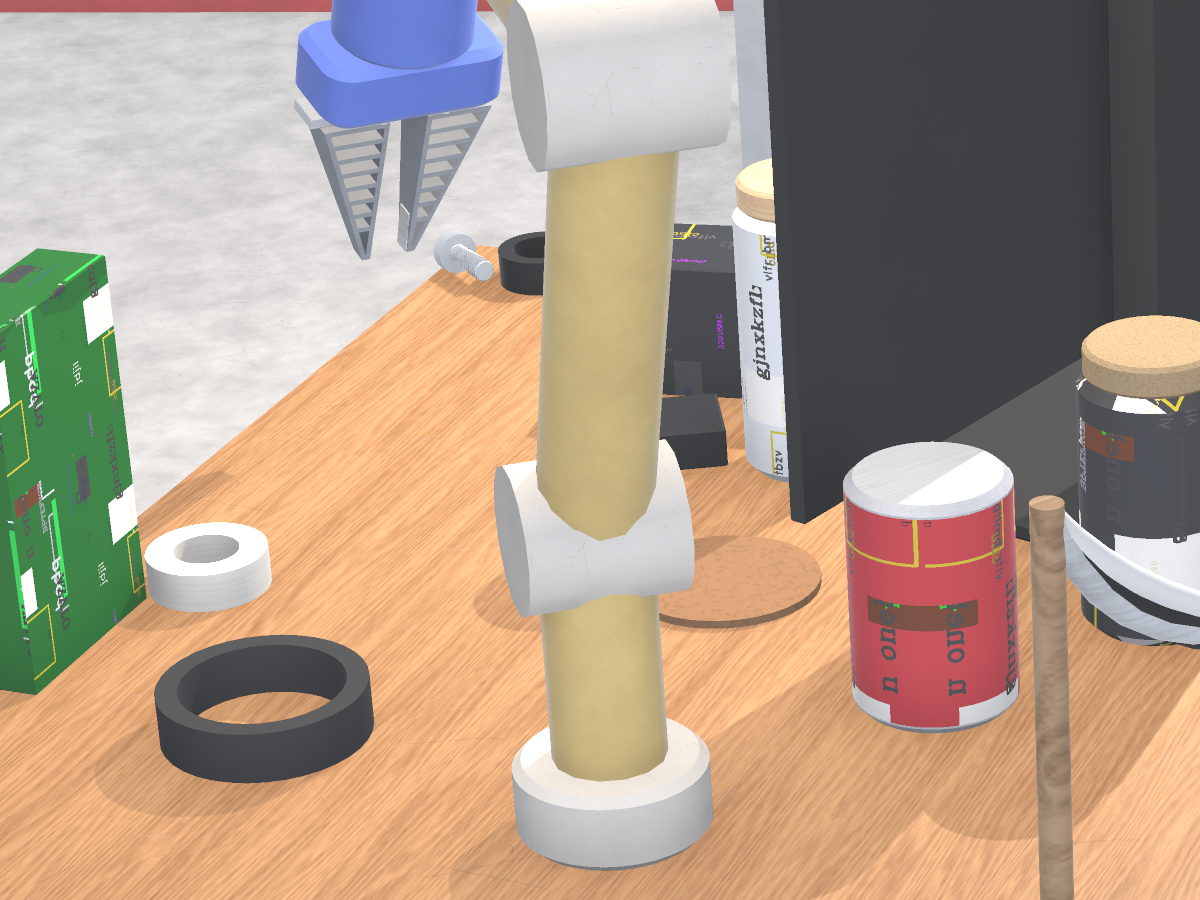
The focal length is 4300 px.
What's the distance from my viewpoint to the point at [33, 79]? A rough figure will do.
17 feet.
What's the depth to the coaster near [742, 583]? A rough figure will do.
7 feet.
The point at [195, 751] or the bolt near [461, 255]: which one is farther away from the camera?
The bolt near [461, 255].
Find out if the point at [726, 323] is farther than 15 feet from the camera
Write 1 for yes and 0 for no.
0
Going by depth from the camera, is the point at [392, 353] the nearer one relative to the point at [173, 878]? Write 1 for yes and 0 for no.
0
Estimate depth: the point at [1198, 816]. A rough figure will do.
6 feet.
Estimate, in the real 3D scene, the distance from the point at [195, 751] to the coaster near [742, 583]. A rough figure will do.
1 foot.
